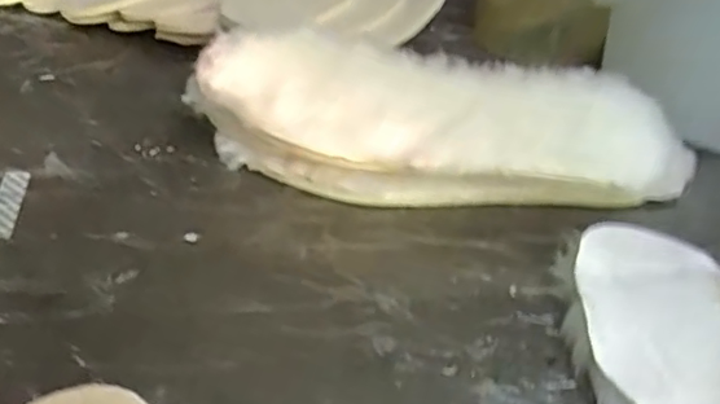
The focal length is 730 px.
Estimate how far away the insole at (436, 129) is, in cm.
43.3
